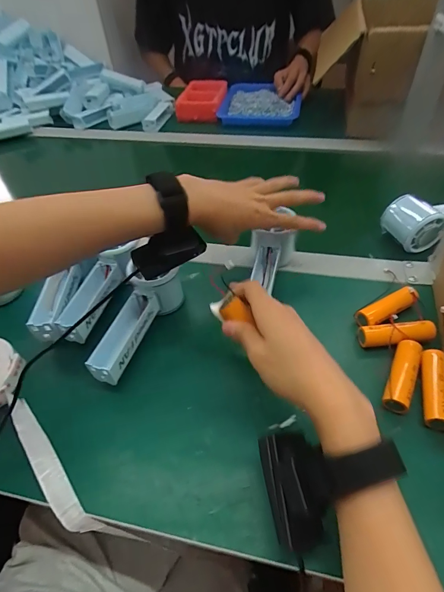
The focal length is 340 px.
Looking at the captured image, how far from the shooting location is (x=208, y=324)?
0.398m

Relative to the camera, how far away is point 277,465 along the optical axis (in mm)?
229

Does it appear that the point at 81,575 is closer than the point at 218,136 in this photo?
Yes

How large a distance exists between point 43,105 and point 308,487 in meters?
0.929

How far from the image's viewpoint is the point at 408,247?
17.27 inches

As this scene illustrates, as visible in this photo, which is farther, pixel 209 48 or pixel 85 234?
pixel 209 48

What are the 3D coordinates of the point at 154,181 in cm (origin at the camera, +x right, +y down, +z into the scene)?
(-6.1, -10.4, 31.0)

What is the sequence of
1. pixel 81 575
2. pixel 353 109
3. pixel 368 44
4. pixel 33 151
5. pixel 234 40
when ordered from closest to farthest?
pixel 81 575 < pixel 368 44 < pixel 353 109 < pixel 33 151 < pixel 234 40

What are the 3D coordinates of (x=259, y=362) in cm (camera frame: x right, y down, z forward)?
(2.8, 4.9, 25.6)

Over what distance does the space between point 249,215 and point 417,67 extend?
469 millimetres

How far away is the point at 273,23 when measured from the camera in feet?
2.803

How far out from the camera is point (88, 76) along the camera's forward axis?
833mm

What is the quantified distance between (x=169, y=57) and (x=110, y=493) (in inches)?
48.06

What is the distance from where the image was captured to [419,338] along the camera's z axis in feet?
1.138

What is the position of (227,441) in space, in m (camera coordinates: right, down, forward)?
(0.005, 0.132, 0.311)

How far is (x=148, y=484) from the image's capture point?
29.1 cm

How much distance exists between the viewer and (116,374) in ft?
1.077

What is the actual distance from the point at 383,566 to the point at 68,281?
0.387m

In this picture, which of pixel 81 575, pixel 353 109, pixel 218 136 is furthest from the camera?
pixel 218 136

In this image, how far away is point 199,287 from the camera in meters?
0.434

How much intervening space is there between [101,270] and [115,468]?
0.221 metres

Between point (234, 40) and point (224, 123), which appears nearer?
point (224, 123)

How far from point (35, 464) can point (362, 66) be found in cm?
72.0
